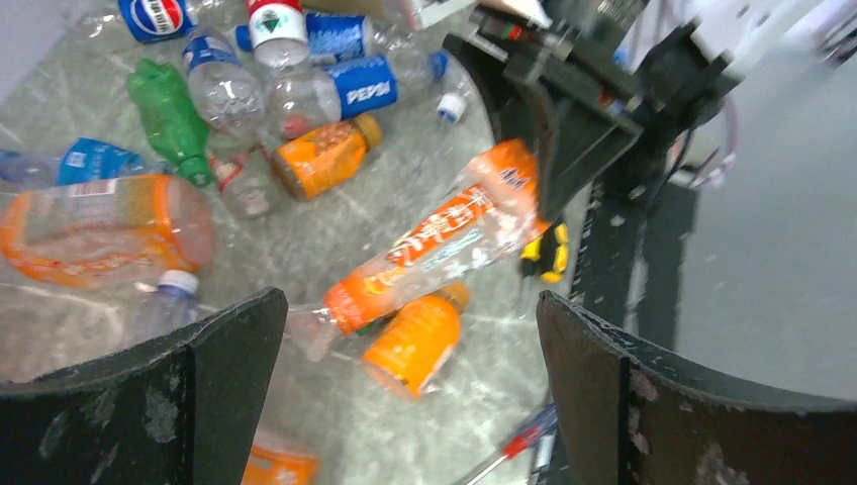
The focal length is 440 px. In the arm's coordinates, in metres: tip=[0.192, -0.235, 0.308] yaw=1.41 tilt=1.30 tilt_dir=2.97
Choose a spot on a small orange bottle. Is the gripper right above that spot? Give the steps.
Small orange bottle: pixel (411, 349)
Where the gripper would land: (415, 378)
Error right in the image ≈ -0.003 m
Error up in the image ≈ 0.024 m
Image right, in the arm's axes = (cos(yaw), sin(yaw)) = (cos(1.41), sin(1.41)) = (0.160, 0.987)
Image up, in the arm's axes = (-sin(yaw), cos(yaw)) = (-0.987, 0.160)
Move = error right × image right + error up × image up = -0.003 × (0.160, 0.987) + 0.024 × (-0.987, 0.160) = (-0.024, 0.001) m
Target = tip + move = (0.192, -0.235) + (-0.024, 0.001) = (0.168, -0.234) m
Length of the move = √((-0.024)² + 0.001²) = 0.024 m
Lined up (within 0.02 m)? 0.024 ≥ 0.02, so no
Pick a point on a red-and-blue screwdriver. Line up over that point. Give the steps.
Red-and-blue screwdriver: pixel (543, 424)
Where the gripper would land: (415, 378)
Error right in the image ≈ 0.119 m
Error up in the image ≈ -0.034 m
Image right, in the arm's axes = (cos(yaw), sin(yaw)) = (cos(1.41), sin(1.41)) = (0.160, 0.987)
Image up, in the arm's axes = (-sin(yaw), cos(yaw)) = (-0.987, 0.160)
Move = error right × image right + error up × image up = 0.119 × (0.160, 0.987) + (-0.034) × (-0.987, 0.160) = (0.053, 0.112) m
Target = tip + move = (0.192, -0.235) + (0.053, 0.112) = (0.245, -0.123) m
Length of the move = √(0.053² + 0.112²) = 0.124 m
Lined up already (within 0.02 m)? 0.124 ≥ 0.02, so no
